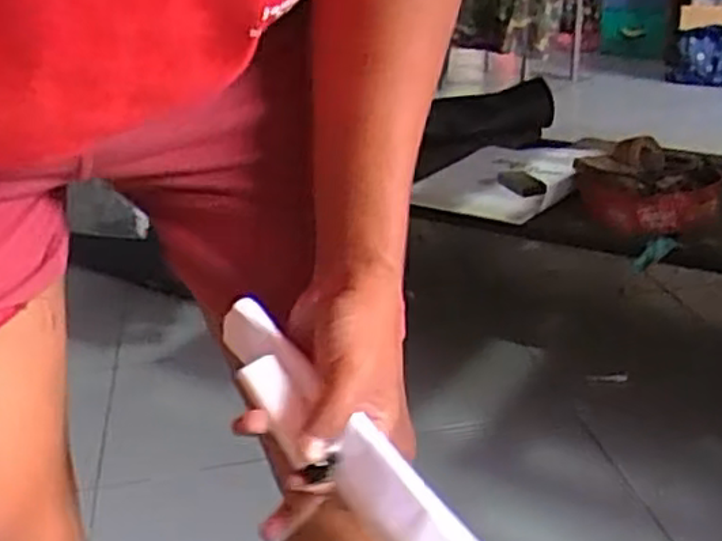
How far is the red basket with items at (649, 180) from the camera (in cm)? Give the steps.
Opposite edges: (574, 179), (721, 179)
Physical size ≈ 28.1 cm
Apparent size = 721 - 574 = 147 px
Focal length ≈ 840 px
Distance = focal length · physical size / apparent size = 840 · 28.1 / 147 = 160.6 cm
